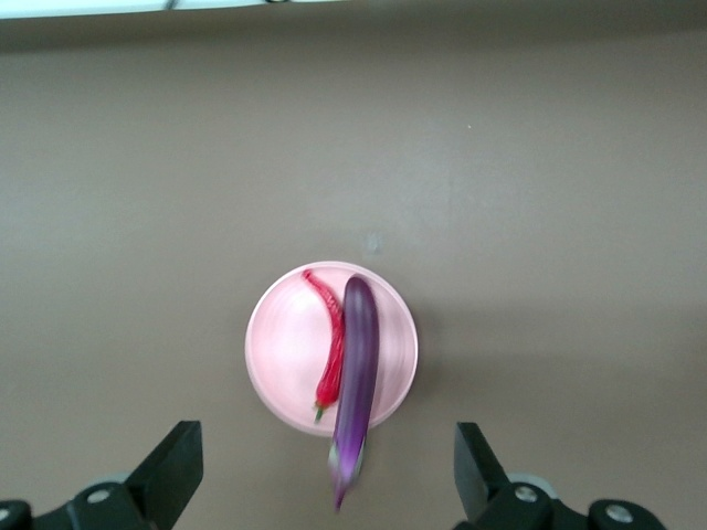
Measured point to point, the surface at column 106, row 205 and the surface at column 56, row 271 are 0.111 m apart.
The depth of the pink plate located at column 283, row 353 is 0.508 m.
In camera coordinates, the surface at column 106, row 205 has a depth of 0.537 m.
From where the picture was taken, the surface at column 496, row 402 is about 0.497 m away.
Between the surface at column 185, row 32 and the surface at column 116, row 510, the one that comes first in depth is the surface at column 116, row 510.
Relative to the camera, the surface at column 65, row 325 sits at a depth of 0.553 m.
Straight-line distance, the surface at column 65, row 325 to the pink plate located at column 283, row 353: 0.297 m.
